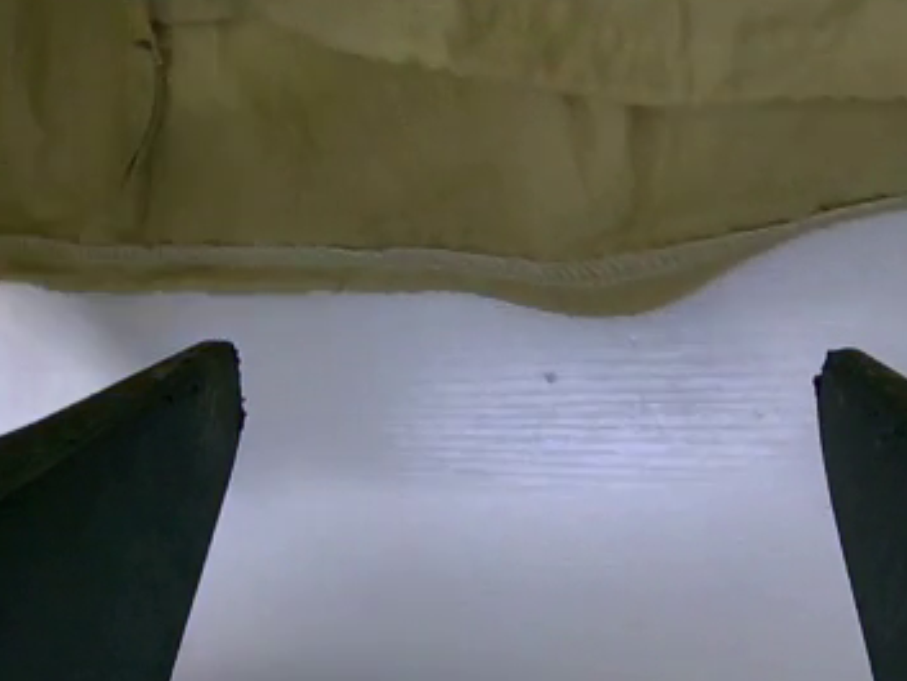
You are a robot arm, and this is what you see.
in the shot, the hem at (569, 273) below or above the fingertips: above
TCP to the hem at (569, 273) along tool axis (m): 0.070
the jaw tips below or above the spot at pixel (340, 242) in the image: below
